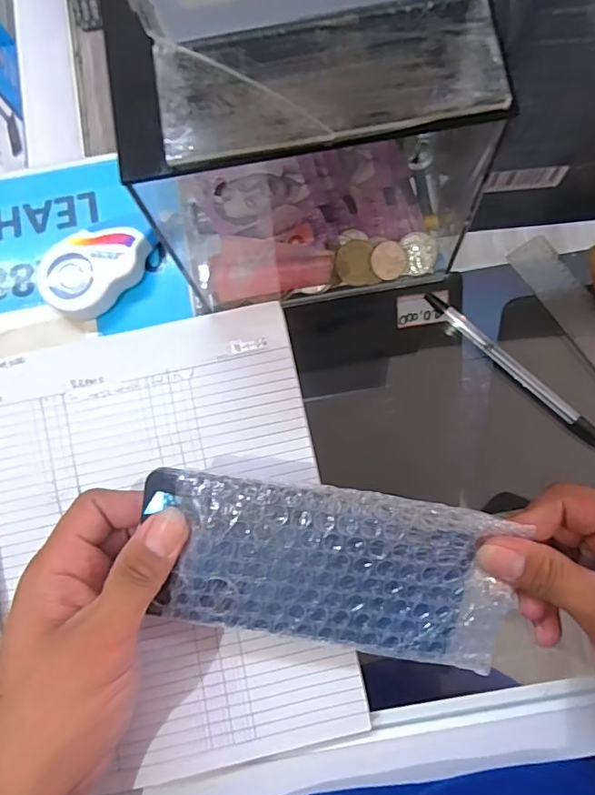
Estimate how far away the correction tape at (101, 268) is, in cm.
32.3
